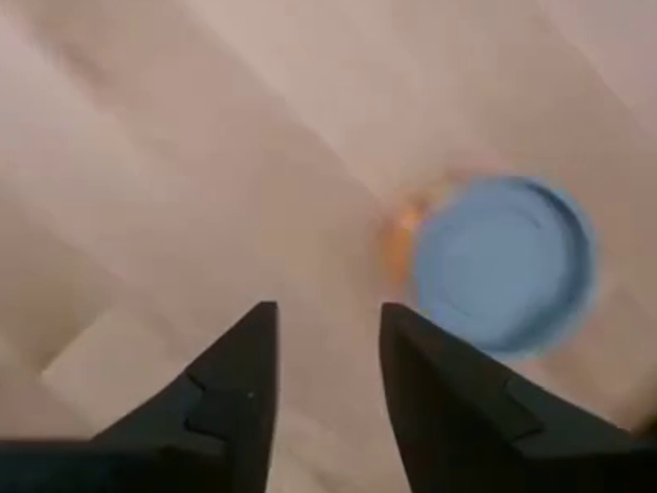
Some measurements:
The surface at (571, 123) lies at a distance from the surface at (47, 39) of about 197 millimeters.
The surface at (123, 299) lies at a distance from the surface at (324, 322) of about 77 millimeters.
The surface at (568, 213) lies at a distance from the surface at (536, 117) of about 48 millimeters.
